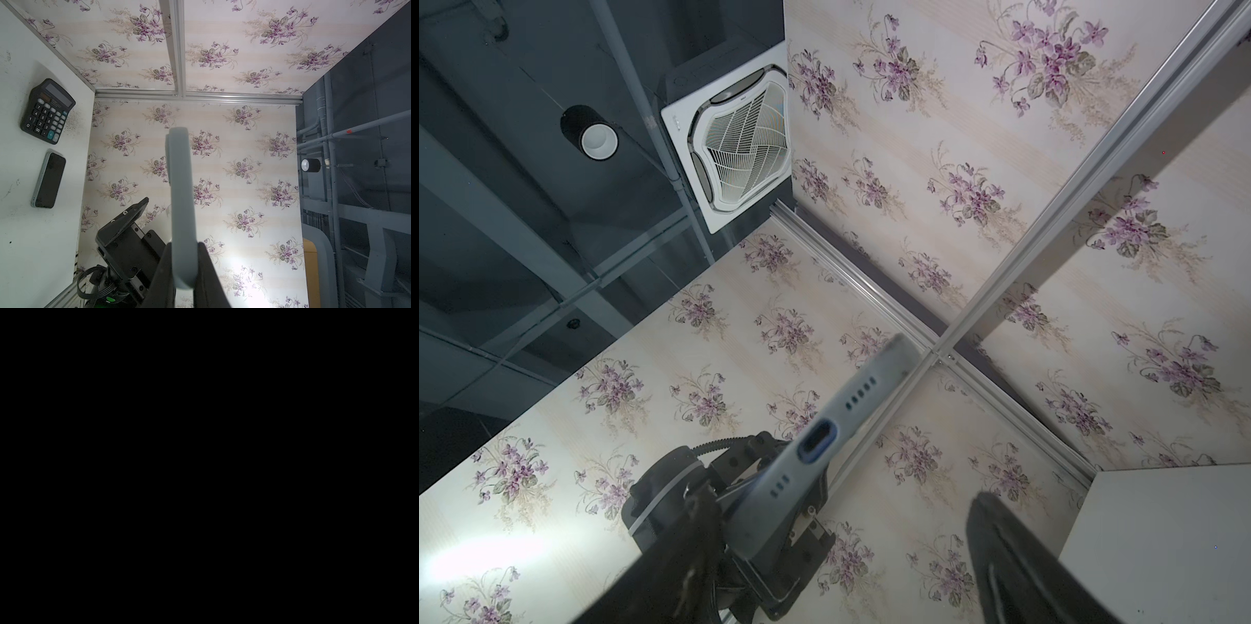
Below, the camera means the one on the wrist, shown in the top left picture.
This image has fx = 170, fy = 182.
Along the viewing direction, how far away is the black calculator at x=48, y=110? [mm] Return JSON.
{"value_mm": 428}
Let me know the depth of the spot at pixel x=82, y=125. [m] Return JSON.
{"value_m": 0.620}
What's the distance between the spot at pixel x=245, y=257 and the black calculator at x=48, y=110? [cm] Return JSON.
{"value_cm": 87.8}
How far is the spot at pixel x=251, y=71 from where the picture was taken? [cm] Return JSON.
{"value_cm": 69.1}
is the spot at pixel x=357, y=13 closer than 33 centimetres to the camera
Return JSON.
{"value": false}
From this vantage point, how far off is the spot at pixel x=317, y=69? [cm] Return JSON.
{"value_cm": 69.3}
